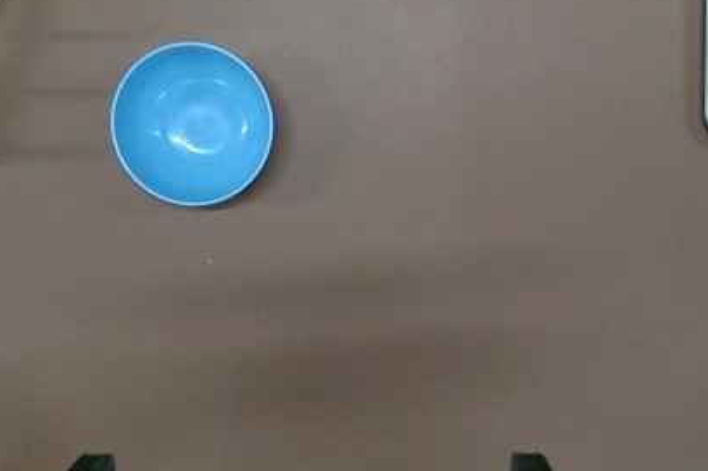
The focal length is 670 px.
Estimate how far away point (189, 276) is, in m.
0.619
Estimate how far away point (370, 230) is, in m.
0.614
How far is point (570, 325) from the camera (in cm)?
62.6
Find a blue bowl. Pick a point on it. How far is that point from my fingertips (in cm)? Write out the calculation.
Where the fingertips would meet: pixel (316, 469), depth ≈ 16.4 cm
Blue bowl: pixel (192, 123), depth ≈ 59.1 cm
Forward = object depth − fingertip depth = 59.1 − 16.4 = 42.7 cm
Right of the fingertips ≈ -13.6 cm
Down from the fingertips ≈ -14.5 cm
Distance = √(forward² + right² + down²) = √(42.7² + (-13.6)² + (-14.5)²) = 47.1 cm
